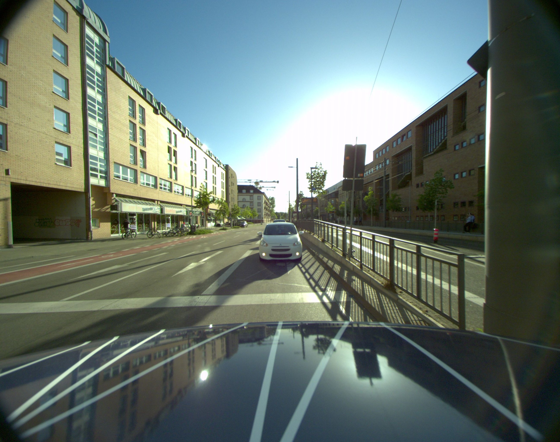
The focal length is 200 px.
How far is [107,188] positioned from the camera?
20067 mm

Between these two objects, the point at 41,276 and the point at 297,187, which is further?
the point at 297,187

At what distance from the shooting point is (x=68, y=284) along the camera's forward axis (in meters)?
5.71

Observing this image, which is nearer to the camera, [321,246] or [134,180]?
[321,246]

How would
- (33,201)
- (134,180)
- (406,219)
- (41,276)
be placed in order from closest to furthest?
(41,276)
(33,201)
(134,180)
(406,219)

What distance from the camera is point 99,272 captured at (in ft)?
23.5

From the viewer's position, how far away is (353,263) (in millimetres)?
5592

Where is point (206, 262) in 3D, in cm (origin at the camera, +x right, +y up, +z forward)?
(-310, -166, 822)

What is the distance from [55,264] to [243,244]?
9199 millimetres

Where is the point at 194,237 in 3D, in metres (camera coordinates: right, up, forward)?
(-9.79, -1.61, 22.19)

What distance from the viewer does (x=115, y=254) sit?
37.4 feet

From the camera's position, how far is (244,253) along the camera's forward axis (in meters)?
10.3

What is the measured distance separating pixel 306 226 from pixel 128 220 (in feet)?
71.3

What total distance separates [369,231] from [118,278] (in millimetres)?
23575

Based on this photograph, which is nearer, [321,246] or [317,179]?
[321,246]

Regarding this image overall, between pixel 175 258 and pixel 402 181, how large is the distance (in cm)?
5130

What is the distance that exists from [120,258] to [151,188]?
20.1 m

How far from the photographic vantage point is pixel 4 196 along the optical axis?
12.4 m

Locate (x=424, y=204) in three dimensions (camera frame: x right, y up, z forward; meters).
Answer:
(23.01, 3.05, 31.47)

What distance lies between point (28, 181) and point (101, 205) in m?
6.36

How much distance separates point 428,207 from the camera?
3197 centimetres

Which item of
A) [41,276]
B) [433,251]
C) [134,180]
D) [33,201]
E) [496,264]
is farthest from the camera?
[134,180]

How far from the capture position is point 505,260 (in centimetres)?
163
